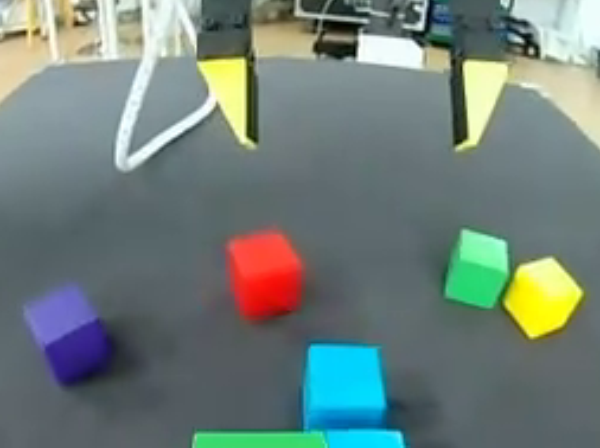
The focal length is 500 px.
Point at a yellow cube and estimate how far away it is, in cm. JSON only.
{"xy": [544, 292], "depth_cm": 24.5}
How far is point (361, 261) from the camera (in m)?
0.299
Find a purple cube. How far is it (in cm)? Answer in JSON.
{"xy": [65, 323], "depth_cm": 21.2}
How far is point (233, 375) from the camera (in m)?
0.235
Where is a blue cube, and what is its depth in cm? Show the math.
Location: (345, 382)
Edges: (304, 387), (383, 387)
Span in pixels = 383 - 304 = 79 px
Actual span ≈ 3.1 cm
Depth = focal length * actual span / span in pixels = 500 * 3.1 / 79 = 19.6 cm
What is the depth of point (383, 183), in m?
0.367
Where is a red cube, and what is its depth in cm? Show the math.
Location: (266, 269)
Edges: (256, 233), (276, 313)
Span in pixels = sqrt((276 - 256)^2 + (313 - 233)^2) = 82 px
Actual span ≈ 4.3 cm
Depth = focal length * actual span / span in pixels = 500 * 4.3 / 82 = 26.2 cm
